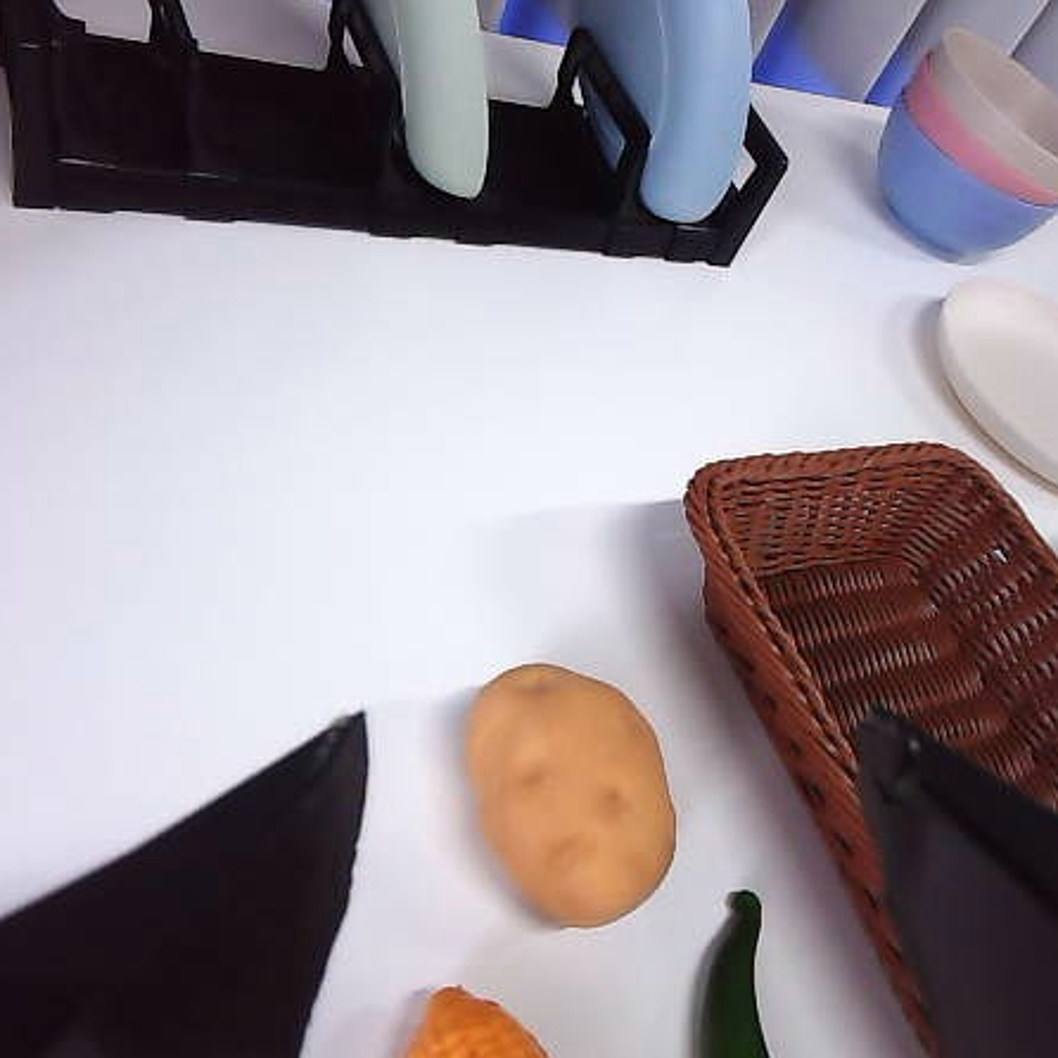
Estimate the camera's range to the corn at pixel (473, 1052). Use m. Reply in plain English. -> Measured from the camera, the corn at pixel (473, 1052) is 0.297 m away.
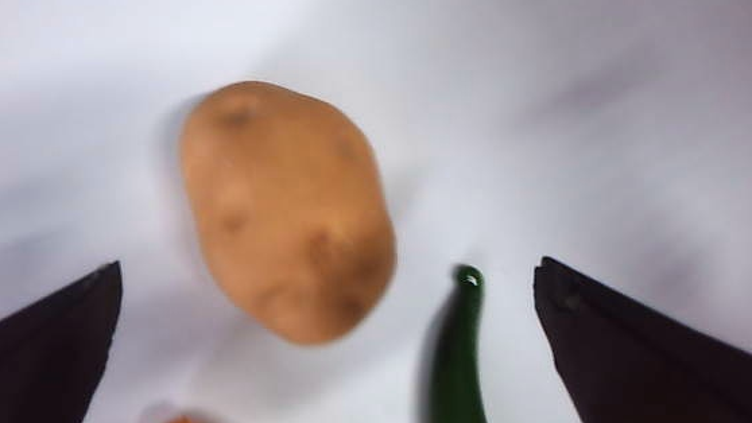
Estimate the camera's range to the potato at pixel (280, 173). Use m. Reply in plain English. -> Measured from the camera, the potato at pixel (280, 173) is 0.186 m away.
